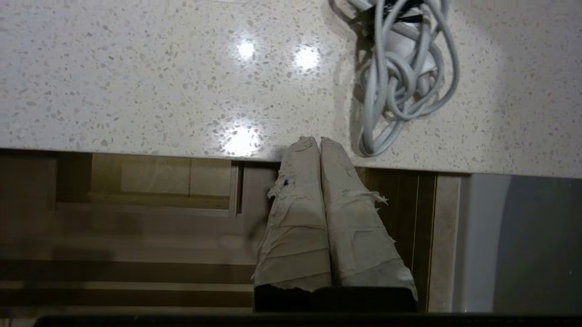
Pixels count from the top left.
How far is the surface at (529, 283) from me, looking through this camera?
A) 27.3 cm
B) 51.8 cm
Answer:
B
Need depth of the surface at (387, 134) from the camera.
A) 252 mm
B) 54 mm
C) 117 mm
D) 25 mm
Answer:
A
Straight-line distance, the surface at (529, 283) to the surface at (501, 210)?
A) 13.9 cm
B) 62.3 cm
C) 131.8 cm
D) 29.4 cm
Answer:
A
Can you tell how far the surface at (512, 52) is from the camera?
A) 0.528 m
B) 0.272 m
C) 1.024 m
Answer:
B
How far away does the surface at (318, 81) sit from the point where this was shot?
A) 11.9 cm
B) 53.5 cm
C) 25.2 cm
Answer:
C
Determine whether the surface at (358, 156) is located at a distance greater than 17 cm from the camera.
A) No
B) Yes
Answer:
B
